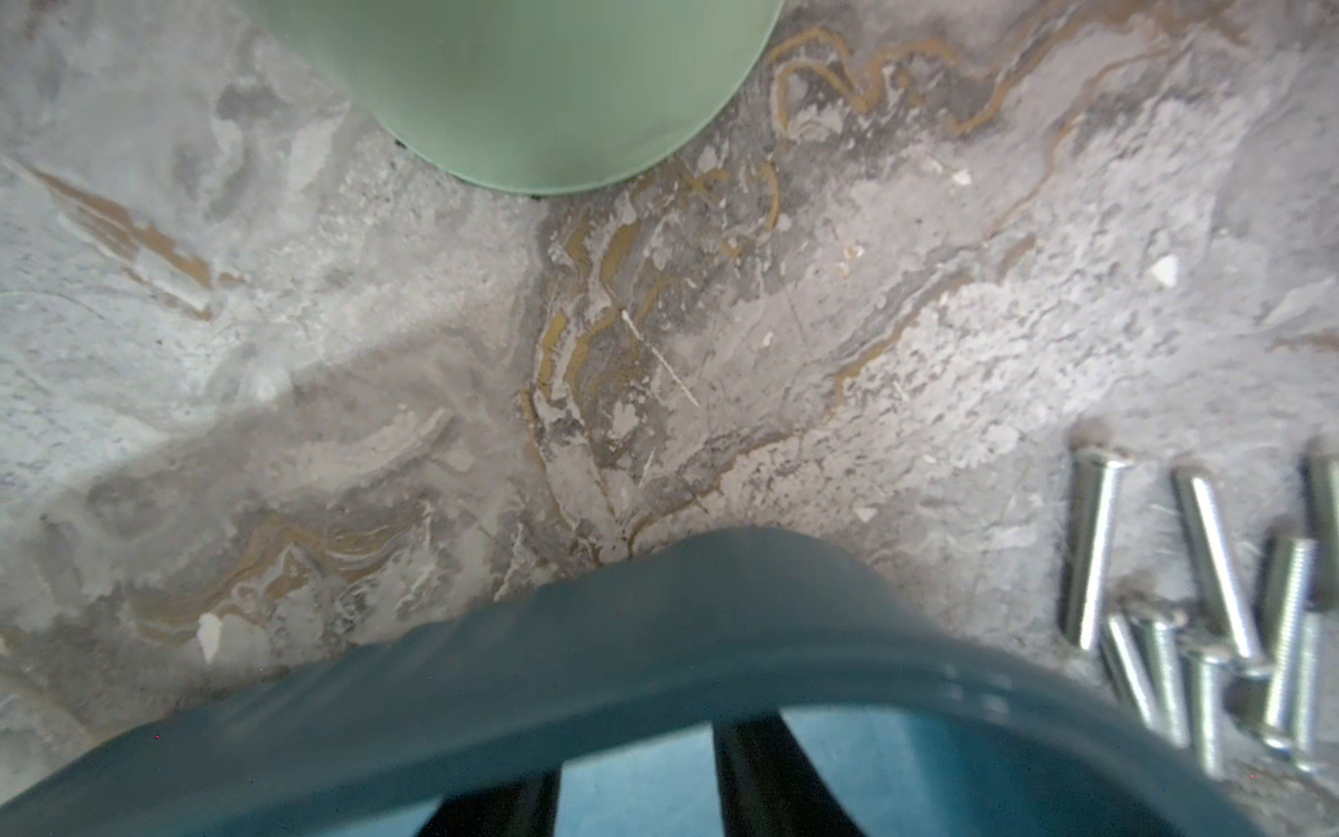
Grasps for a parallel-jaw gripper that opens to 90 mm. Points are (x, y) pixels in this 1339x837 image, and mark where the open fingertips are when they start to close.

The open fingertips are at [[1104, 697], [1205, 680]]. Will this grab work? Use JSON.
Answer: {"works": false, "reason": "misses"}

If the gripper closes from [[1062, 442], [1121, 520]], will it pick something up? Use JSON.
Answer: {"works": false, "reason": "slips"}

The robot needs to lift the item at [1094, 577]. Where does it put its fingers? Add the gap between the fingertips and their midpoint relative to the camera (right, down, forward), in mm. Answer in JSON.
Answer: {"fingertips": [[1036, 505], [1147, 496]], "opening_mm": 23, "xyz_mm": [98, 18, 103]}

